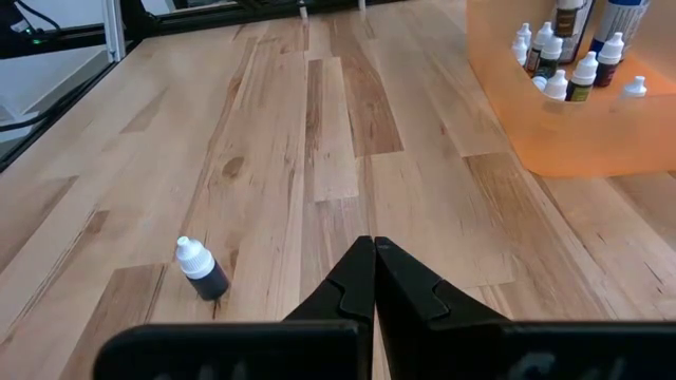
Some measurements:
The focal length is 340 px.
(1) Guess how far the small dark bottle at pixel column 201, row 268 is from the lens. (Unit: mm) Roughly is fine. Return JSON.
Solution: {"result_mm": 194}
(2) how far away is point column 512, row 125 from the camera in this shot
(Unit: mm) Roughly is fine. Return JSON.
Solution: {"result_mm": 280}
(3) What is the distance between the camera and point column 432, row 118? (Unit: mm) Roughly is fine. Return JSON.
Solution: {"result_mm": 335}
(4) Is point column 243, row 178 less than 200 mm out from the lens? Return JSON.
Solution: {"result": false}
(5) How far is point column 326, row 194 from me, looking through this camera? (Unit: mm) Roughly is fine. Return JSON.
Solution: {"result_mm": 272}
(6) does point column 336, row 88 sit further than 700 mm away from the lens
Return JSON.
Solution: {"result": false}
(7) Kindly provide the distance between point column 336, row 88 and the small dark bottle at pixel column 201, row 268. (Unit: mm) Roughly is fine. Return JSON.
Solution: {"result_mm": 280}
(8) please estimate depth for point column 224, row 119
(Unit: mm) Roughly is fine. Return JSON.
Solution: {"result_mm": 381}
